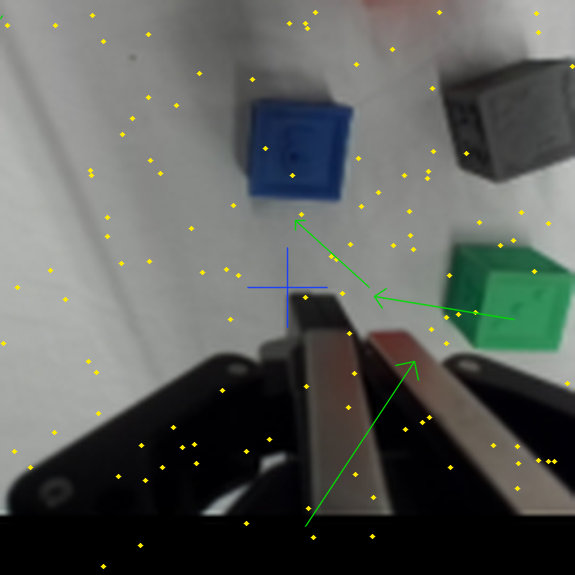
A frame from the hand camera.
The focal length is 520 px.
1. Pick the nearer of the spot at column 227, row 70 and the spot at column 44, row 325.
From the camera's viewpoint, the closer of the spot at column 227, row 70 and the spot at column 44, row 325 is the spot at column 227, row 70.
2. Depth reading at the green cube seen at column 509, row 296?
From the lens, the green cube seen at column 509, row 296 is about 354 millimeters away.
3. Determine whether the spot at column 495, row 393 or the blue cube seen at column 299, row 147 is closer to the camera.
Out of the spot at column 495, row 393 and the blue cube seen at column 299, row 147, closest to the camera is the spot at column 495, row 393.
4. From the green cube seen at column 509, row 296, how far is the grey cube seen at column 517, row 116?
From the green cube seen at column 509, row 296 to the grey cube seen at column 517, row 116 it is 112 millimeters.
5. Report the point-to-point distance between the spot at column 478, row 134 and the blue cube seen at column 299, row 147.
The distance from the spot at column 478, row 134 to the blue cube seen at column 299, row 147 is 107 millimeters.
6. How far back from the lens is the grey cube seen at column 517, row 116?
The depth of the grey cube seen at column 517, row 116 is 312 millimeters.
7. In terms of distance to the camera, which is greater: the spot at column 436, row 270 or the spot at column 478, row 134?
Of the spot at column 436, row 270 and the spot at column 478, row 134, the one farther from the camera is the spot at column 436, row 270.
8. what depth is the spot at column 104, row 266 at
The spot at column 104, row 266 appears at a camera distance of 365 millimeters.
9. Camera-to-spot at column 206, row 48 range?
The distance from the camera to the spot at column 206, row 48 comes out to 319 millimeters.
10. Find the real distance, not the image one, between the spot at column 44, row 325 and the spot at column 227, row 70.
The Euclidean distance from the spot at column 44, row 325 to the spot at column 227, row 70 measures 233 millimeters.
